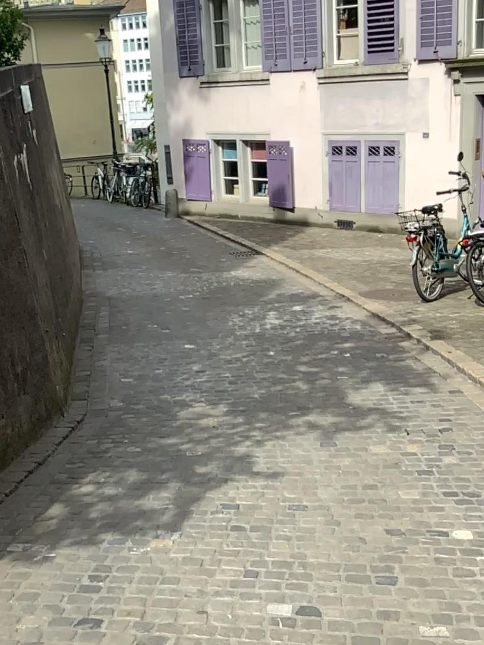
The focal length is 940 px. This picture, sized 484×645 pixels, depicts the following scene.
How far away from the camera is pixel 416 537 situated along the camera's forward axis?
403cm

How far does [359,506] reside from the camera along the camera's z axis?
4414 mm

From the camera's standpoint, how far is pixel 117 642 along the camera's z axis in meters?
3.08

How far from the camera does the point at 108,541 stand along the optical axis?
157 inches

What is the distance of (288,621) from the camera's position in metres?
3.26

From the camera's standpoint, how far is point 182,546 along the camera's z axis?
13.0 feet

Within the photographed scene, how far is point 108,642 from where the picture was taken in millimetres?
3080
